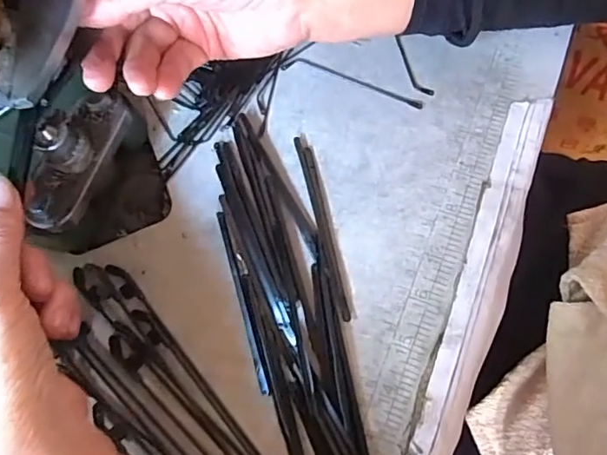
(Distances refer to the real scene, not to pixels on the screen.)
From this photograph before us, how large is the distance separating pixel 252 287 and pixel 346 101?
122 mm

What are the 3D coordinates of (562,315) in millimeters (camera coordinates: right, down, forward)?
(126, 43, 257)

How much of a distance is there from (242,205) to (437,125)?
120 millimetres

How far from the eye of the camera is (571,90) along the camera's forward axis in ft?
2.056

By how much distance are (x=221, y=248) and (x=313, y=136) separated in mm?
82

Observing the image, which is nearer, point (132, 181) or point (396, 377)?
point (396, 377)

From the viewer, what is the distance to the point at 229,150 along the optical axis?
0.309 metres

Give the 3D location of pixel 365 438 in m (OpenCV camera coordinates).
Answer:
(0.030, 0.101, 0.255)

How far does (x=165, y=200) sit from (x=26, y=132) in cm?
8.3

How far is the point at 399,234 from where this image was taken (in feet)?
0.941

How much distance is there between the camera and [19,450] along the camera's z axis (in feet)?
0.617

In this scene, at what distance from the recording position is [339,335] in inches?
10.72

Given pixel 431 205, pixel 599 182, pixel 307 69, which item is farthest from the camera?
pixel 599 182

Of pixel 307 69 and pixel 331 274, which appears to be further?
pixel 307 69

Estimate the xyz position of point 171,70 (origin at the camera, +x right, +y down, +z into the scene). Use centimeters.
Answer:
(-6.5, -7.7, 26.6)

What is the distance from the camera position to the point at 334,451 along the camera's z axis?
0.829ft

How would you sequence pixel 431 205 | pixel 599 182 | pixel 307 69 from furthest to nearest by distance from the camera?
pixel 599 182 > pixel 307 69 > pixel 431 205

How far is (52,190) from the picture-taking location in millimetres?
273

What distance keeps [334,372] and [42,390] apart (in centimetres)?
12.9

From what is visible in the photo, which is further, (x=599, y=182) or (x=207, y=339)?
(x=599, y=182)

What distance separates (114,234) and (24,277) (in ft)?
0.265

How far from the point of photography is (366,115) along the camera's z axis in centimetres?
31.1

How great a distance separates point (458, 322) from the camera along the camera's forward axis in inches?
10.41
